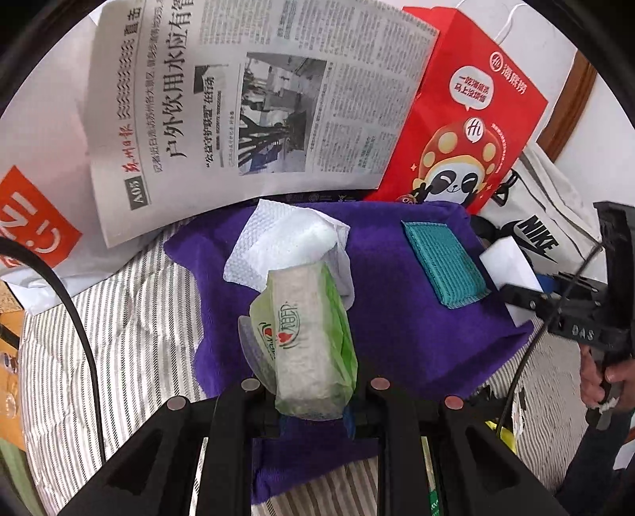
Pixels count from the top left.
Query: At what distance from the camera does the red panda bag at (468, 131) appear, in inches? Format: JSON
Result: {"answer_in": 8.1}
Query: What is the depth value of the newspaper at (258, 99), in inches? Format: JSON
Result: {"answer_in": 5.7}
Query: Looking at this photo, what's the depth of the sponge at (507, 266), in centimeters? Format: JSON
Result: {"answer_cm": 17.1}
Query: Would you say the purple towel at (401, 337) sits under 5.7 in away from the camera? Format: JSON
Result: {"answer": false}
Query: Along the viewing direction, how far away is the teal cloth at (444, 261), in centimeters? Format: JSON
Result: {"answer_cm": 25.3}
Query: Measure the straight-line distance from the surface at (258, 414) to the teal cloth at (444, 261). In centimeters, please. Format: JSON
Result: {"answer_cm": 25.7}
